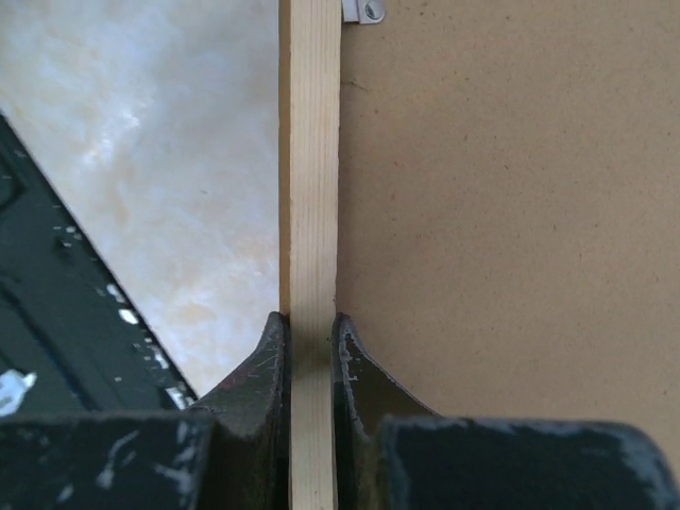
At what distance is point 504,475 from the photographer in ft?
0.102

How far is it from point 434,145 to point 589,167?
0.067 m

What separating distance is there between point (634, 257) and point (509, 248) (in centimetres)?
6.0

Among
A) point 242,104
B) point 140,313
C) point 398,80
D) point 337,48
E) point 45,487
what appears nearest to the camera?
point 45,487

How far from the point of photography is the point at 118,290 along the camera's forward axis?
0.283 metres

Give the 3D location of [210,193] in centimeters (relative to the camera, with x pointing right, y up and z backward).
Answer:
(-7.7, 3.6, -27.2)

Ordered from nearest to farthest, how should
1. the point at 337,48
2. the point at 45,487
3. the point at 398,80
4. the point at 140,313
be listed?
the point at 45,487 → the point at 337,48 → the point at 398,80 → the point at 140,313

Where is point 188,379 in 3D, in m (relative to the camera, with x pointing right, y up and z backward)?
(-0.096, -0.079, -0.287)

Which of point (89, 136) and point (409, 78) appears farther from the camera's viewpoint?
point (89, 136)

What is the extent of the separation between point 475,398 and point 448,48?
14.0 cm

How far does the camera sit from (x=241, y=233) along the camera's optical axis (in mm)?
274

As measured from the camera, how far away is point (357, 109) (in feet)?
0.553

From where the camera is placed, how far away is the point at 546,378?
199mm

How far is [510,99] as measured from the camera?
177 mm

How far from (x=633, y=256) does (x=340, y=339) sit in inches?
5.93

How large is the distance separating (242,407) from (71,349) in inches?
10.42

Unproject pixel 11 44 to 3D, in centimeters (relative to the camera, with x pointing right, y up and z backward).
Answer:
(-19.7, 12.6, -26.8)

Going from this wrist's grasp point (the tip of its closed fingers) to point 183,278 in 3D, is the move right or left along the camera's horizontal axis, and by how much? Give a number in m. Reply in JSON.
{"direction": "left", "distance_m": 0.089}

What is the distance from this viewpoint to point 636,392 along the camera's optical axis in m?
0.209

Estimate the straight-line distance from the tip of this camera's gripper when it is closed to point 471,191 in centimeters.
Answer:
8.1

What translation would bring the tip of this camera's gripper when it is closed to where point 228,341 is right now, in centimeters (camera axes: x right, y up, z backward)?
(-6.2, -3.2, -13.4)

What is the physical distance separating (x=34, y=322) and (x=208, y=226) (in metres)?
0.131

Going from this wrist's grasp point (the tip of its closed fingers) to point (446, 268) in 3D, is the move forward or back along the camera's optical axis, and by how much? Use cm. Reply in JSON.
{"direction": "forward", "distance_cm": 3.4}

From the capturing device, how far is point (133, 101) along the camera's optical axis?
0.268 m

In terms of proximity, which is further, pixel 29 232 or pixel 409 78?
pixel 29 232

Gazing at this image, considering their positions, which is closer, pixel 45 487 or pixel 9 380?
pixel 45 487

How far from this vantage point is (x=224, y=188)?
271mm
